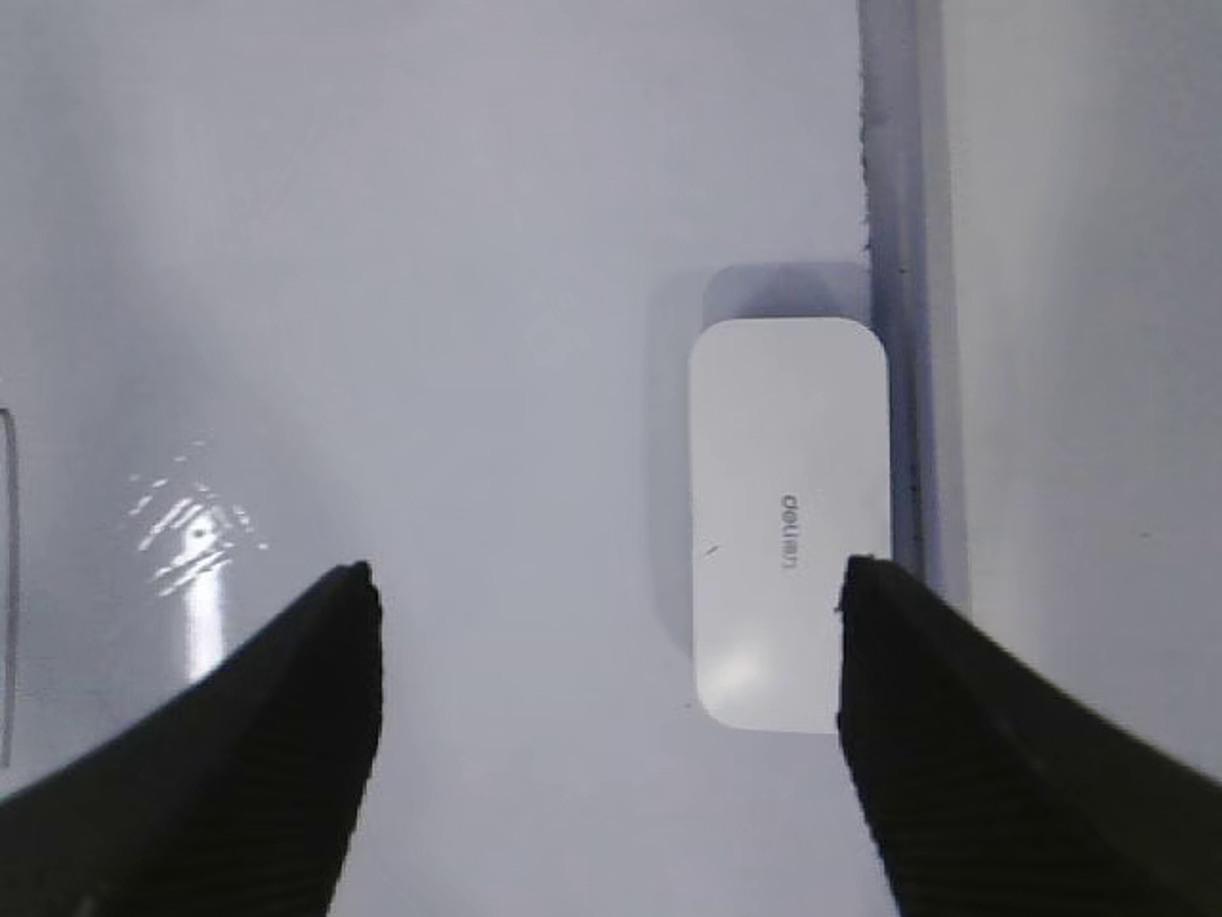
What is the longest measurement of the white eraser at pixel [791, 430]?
Around 13.1 centimetres, longest side.

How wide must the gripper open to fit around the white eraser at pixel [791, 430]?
6.0 centimetres

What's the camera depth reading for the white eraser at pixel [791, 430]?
Roughly 29.0 centimetres from the viewpoint.

